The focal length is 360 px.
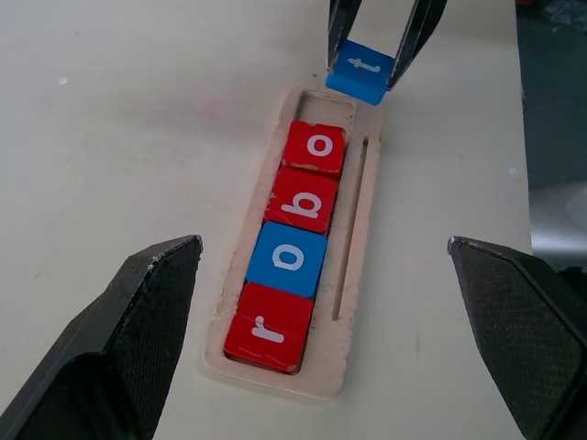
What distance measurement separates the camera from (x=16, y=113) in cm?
20.2

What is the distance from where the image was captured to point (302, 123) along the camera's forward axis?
0.201 metres

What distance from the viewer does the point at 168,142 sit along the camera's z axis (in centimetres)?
20.4

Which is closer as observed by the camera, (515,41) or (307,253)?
(307,253)

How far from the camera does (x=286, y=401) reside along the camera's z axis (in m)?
0.146

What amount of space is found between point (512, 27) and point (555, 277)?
0.278m

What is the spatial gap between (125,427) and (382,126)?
0.196 m

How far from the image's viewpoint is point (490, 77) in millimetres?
242

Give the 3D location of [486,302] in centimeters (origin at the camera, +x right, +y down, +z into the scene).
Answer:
(4.5, 2.0, 8.5)

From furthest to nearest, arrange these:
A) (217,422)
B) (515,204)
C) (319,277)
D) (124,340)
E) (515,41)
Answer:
(515,41) > (515,204) > (319,277) > (217,422) > (124,340)

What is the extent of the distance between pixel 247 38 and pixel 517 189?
0.195 meters

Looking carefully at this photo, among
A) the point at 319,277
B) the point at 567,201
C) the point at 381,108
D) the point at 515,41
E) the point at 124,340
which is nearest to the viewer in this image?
the point at 124,340

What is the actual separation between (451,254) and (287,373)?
83 millimetres

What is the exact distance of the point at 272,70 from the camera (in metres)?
0.233

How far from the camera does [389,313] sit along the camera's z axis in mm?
165

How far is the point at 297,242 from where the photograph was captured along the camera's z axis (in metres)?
0.169

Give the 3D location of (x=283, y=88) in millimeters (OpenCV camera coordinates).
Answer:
(-7, -83, 227)

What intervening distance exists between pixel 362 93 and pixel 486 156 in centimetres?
8.6

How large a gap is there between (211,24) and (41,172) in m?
0.147

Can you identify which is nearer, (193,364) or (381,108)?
(193,364)

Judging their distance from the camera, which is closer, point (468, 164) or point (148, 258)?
point (148, 258)

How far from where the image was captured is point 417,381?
152 mm

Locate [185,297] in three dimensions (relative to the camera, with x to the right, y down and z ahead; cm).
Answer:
(-2.7, 1.9, 9.0)
